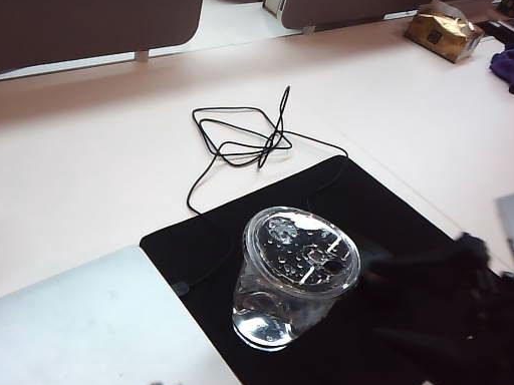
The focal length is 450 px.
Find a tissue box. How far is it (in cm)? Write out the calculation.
Position in the image: (439, 28)
Opposite edges: (417, 15), (475, 46)
Span in the image = sqrt((475 - 417)**2 + (46 - 15)**2) = 66 px
Physical span ~ 14.4 cm
Depth = focal length * physical span / span in the image = 450 * 14.4 / 66 = 98.2 cm
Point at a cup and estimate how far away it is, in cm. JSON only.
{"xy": [300, 267], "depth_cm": 35.7}
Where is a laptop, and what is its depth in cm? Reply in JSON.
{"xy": [39, 374], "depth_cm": 36.6}
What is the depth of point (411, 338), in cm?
33.4
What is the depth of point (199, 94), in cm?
73.2
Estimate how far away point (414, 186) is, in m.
0.670
